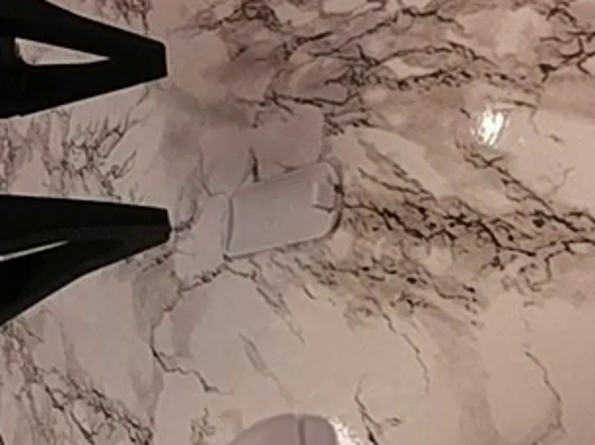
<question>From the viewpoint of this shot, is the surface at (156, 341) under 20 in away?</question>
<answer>yes</answer>
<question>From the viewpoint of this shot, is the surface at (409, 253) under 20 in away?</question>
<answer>yes</answer>
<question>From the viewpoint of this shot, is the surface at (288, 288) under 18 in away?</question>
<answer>yes</answer>
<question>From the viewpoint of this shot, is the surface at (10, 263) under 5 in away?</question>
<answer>no</answer>
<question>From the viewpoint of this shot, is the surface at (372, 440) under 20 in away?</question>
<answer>yes</answer>
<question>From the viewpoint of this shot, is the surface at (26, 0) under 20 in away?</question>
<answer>yes</answer>
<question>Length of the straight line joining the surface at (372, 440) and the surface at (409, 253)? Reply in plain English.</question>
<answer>Around 2.3 in.</answer>
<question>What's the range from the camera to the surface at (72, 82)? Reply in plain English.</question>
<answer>The camera is 9.4 in from the surface at (72, 82).</answer>
